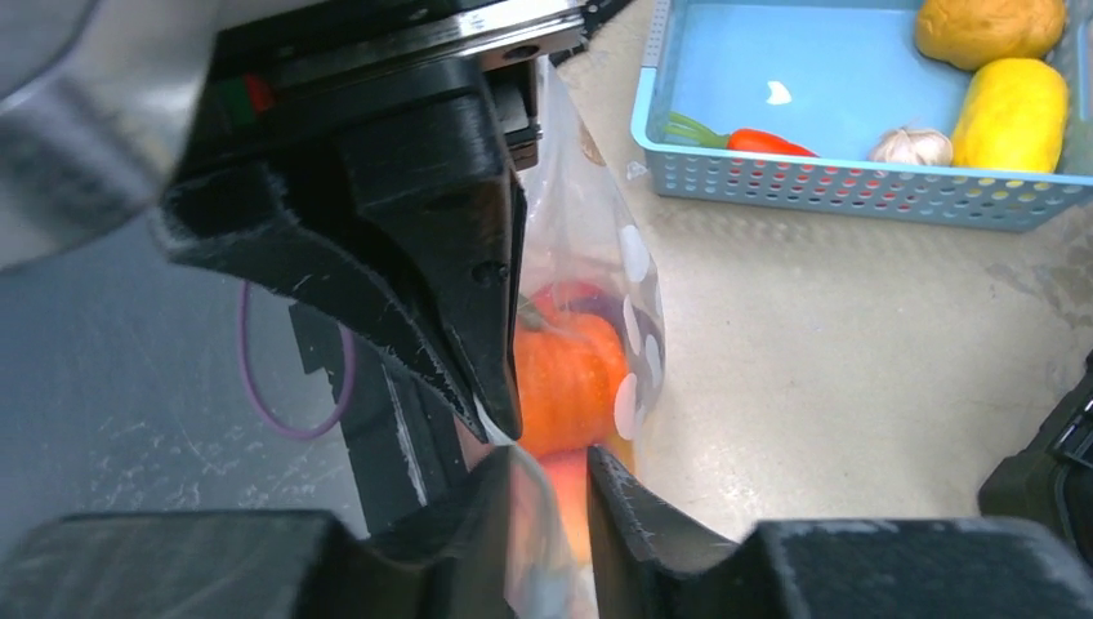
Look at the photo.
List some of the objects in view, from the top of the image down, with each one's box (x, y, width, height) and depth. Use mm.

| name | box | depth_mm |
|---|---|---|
| blue plastic basket | [632, 0, 461, 231] | 453 |
| garlic bulb | [869, 128, 84, 38] | 381 |
| red chili pepper | [726, 129, 90, 28] | 409 |

